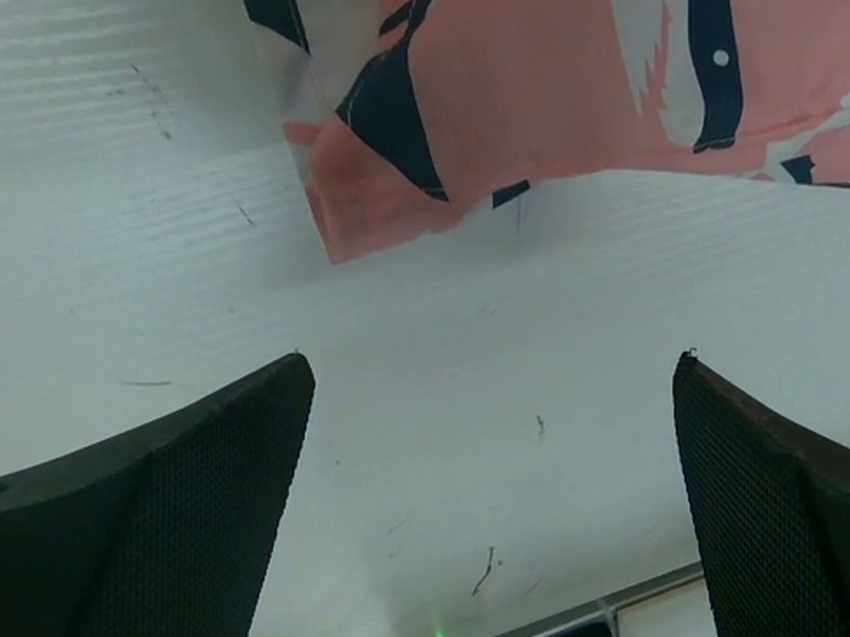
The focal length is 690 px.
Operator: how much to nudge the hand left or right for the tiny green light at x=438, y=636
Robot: left by 36 mm
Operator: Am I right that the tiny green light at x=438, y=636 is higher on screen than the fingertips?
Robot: no
